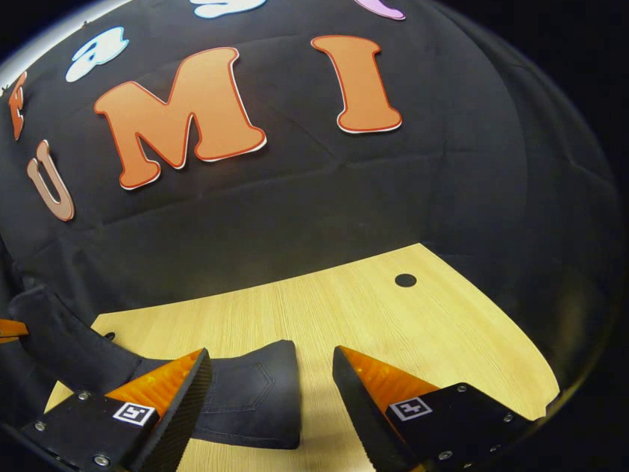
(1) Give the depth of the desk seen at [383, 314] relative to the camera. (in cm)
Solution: 48.0 centimeters
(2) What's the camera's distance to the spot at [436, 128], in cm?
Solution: 50.6 centimeters
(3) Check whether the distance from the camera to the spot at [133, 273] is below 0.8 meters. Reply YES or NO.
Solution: YES
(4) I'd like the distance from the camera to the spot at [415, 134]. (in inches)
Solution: 20.0 inches
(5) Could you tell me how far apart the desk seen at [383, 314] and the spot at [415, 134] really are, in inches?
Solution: 18.8 inches
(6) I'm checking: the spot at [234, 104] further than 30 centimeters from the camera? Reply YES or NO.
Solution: YES
